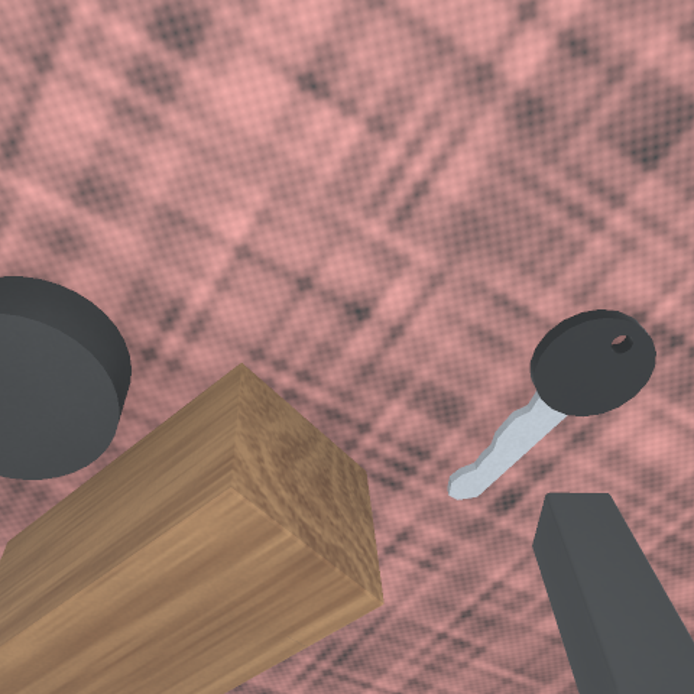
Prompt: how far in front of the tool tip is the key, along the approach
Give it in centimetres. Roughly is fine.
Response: 4

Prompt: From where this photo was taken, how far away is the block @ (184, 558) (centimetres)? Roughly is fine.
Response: 12

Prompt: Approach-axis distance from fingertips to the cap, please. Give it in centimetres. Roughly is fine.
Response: 2

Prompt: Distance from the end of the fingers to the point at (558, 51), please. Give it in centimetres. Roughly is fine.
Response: 9

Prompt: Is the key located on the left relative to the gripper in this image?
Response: Nope.

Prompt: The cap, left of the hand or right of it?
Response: left

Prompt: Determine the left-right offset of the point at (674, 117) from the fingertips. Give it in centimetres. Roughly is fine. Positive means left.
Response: -7

